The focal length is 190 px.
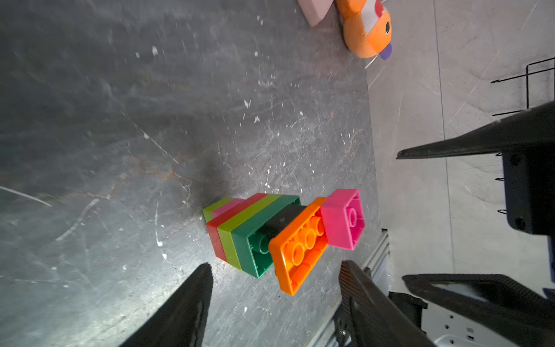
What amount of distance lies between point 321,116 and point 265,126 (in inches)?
6.70

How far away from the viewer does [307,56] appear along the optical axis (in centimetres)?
38.1

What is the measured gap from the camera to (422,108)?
604mm

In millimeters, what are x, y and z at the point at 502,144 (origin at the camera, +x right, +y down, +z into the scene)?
(117, -10, 101)

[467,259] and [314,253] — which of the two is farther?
[467,259]

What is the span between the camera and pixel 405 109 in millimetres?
633

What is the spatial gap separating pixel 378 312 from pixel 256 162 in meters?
0.219

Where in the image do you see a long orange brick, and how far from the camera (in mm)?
(300,249), 127 mm

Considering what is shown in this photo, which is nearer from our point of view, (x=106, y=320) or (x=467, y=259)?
(x=106, y=320)

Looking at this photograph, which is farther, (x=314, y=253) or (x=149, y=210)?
(x=149, y=210)

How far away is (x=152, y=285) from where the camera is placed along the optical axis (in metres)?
0.175

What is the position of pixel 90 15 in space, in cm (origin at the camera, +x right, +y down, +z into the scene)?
(-14.9, -11.2, 15.4)

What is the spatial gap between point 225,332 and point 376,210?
22.46 inches

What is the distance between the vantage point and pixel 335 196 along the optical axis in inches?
5.95

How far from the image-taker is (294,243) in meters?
0.122

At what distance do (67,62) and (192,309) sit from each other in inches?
7.33

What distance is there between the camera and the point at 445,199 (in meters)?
0.589

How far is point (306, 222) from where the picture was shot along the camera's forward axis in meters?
0.138
